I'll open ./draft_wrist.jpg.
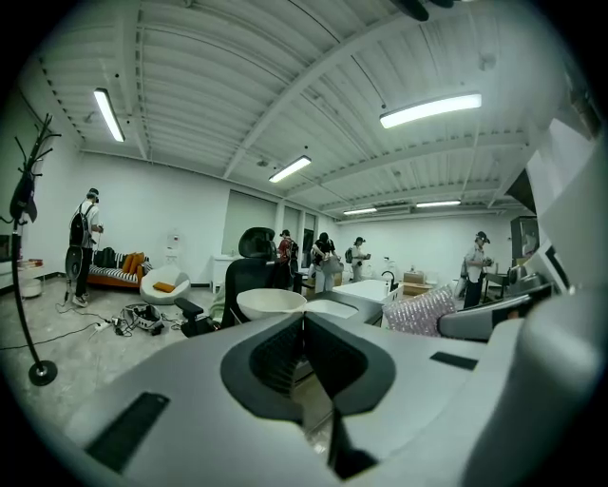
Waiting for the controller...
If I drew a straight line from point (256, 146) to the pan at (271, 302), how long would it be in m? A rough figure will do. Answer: ~2.7 metres.
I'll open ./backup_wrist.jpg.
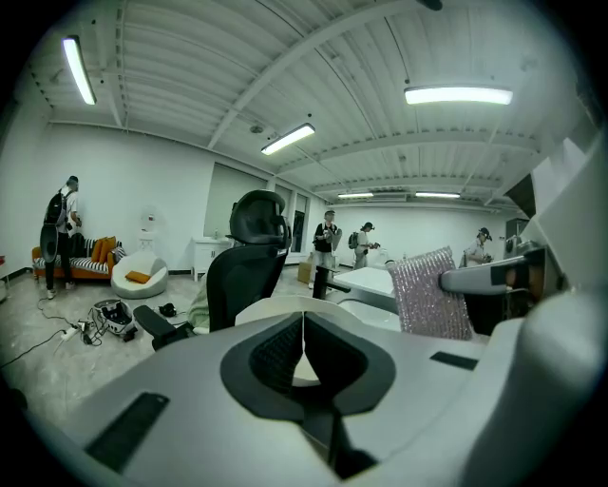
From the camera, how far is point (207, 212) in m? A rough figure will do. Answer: ~2.8 metres.
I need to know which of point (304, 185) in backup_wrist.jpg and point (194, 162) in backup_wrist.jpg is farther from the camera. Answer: Point (304, 185) in backup_wrist.jpg.
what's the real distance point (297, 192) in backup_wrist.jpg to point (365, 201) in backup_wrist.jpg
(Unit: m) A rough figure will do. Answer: ~2.4 metres.
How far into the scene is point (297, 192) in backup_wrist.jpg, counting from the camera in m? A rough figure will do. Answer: ~4.7 metres.
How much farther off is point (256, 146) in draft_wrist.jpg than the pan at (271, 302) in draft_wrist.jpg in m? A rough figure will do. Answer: ~1.6 metres.
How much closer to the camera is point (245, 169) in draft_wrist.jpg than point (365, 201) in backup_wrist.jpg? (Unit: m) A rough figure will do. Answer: 1.6 metres.
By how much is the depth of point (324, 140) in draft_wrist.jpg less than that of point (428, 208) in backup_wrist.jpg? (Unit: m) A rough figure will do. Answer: 1.6 metres.
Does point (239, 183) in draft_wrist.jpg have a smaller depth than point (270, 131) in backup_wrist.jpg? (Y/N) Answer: N.
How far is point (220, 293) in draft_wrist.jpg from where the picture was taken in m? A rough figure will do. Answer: ~1.1 metres.
